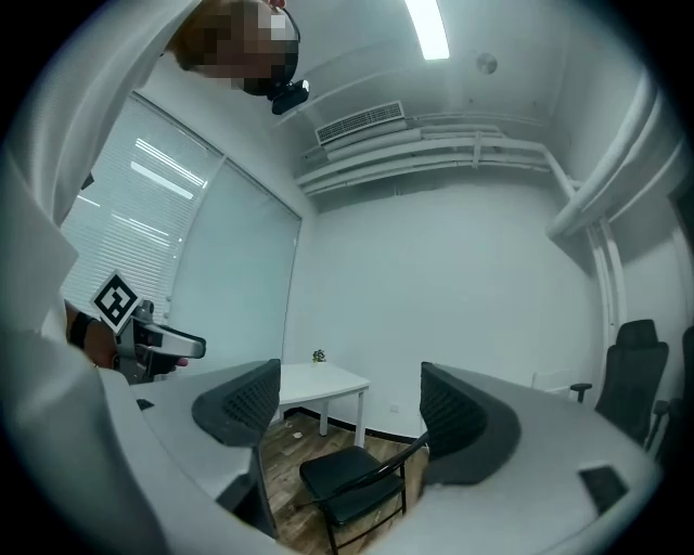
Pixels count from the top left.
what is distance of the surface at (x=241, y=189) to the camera ~121.4 centimeters
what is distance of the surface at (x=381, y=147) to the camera ~137.8 centimeters
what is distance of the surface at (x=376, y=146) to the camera ~137.5 centimeters
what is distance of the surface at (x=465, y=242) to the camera ~136.9 centimeters
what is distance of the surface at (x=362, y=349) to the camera ~155.3 centimeters
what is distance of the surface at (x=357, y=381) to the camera ~105.9 centimeters
